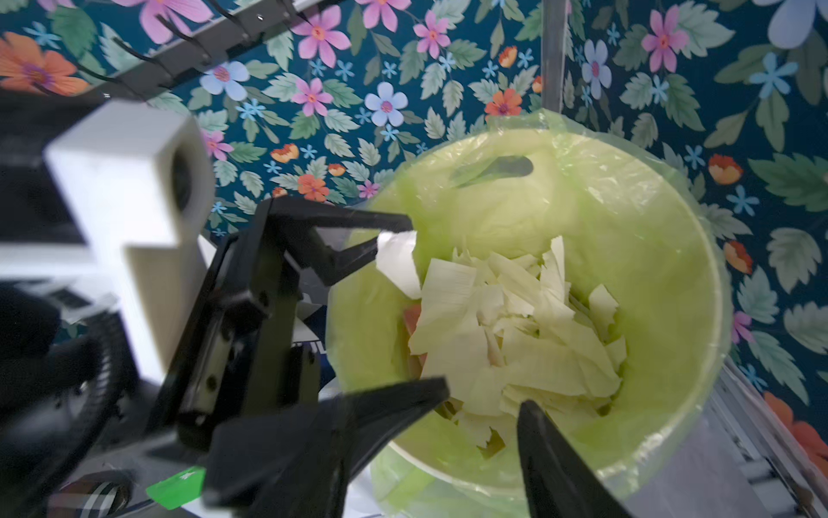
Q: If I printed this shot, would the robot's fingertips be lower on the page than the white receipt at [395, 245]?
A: Yes.
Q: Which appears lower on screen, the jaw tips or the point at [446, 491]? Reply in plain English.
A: The point at [446, 491] is lower in the 2D image.
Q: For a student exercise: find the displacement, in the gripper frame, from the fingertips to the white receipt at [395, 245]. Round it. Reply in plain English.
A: Relative to the jaws and in their own frame, the white receipt at [395, 245] is 2 cm left, 1 cm up and 10 cm forward.
